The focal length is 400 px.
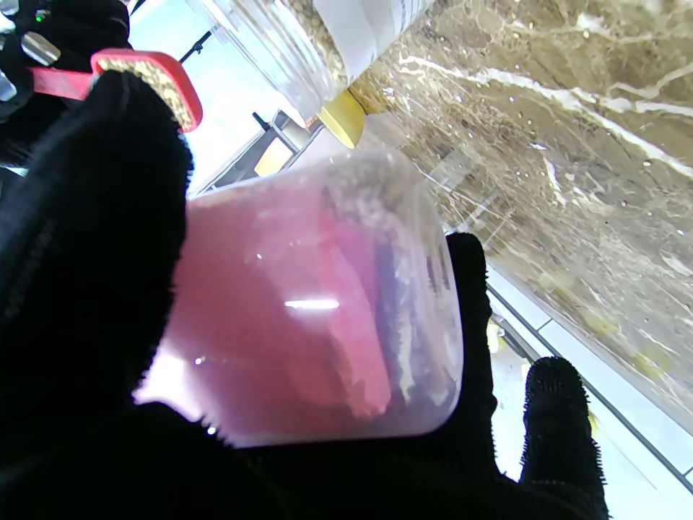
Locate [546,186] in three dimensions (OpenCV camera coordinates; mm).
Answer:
(123, -45, 248)

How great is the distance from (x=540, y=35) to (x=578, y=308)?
1.015 feet

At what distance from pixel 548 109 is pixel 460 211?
27.9 centimetres

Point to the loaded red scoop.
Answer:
(149, 79)

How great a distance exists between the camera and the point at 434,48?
0.752 ft

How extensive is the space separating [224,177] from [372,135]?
1.888ft

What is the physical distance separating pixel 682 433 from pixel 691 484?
5.9 centimetres

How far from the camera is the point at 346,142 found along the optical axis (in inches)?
18.69

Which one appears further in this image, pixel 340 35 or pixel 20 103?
pixel 20 103

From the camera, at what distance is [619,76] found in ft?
0.46

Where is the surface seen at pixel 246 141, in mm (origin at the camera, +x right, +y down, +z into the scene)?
(-254, -300, 995)

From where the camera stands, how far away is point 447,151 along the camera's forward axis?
0.34m

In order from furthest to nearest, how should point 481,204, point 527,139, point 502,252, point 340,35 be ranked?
1. point 502,252
2. point 481,204
3. point 527,139
4. point 340,35

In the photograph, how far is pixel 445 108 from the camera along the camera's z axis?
11.00 inches

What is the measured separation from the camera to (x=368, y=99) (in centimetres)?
40.8

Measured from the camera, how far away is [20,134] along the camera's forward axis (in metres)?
0.20

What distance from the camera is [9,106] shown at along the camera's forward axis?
0.16 metres

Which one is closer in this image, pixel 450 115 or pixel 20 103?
pixel 20 103
